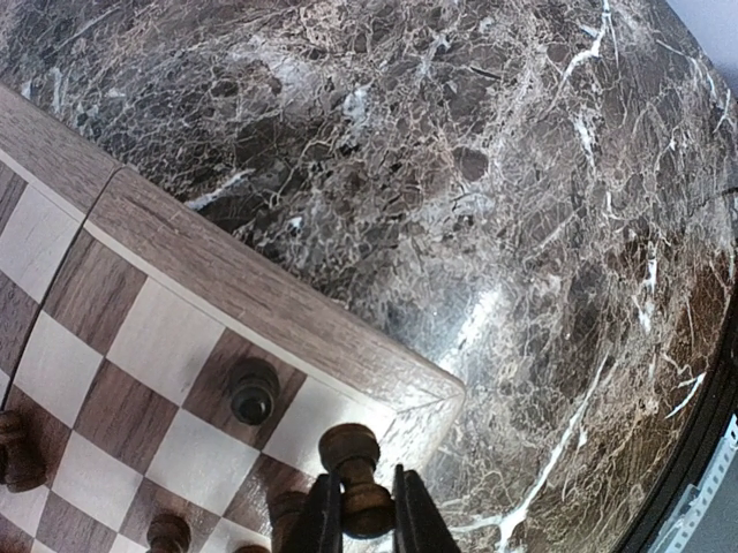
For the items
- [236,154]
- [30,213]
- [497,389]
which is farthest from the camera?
[497,389]

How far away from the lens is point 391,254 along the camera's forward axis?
0.15 metres

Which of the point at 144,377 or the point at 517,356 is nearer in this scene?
the point at 144,377

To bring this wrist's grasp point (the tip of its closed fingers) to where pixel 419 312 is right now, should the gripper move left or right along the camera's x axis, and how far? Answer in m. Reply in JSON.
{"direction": "right", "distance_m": 0.021}

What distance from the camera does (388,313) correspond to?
153 millimetres

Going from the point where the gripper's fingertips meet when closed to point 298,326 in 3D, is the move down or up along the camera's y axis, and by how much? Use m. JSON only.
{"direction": "up", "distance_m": 0.039}

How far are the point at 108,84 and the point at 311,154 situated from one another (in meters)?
0.09

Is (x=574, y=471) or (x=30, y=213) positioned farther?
(x=574, y=471)

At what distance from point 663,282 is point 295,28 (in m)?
0.24

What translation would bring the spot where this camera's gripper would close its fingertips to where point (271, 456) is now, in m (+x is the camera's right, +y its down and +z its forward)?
(-0.031, 0.004, 0.026)

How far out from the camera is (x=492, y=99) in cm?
16.6

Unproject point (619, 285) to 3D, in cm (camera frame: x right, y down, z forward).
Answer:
(14.1, 0.4, 18.2)

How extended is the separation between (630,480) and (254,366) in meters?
0.24

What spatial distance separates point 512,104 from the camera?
0.17 meters

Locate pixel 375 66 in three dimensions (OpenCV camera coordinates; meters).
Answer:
(0.007, -0.091, 0.153)

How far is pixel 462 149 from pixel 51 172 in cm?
16.1

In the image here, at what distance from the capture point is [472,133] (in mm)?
163

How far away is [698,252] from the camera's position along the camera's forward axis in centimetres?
20.2

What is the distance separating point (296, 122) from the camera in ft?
0.48

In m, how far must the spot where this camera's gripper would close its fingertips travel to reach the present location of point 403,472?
0.01

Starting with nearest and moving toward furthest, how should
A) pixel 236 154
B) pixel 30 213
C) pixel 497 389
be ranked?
pixel 30 213 → pixel 236 154 → pixel 497 389

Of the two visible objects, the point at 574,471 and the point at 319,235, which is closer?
the point at 319,235

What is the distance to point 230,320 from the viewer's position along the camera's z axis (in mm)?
116

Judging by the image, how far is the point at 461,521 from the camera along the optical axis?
0.16m

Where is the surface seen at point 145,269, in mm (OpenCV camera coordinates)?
(-66, -3, 110)

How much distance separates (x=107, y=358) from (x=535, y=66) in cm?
22.9

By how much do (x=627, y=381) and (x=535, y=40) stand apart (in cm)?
19.6
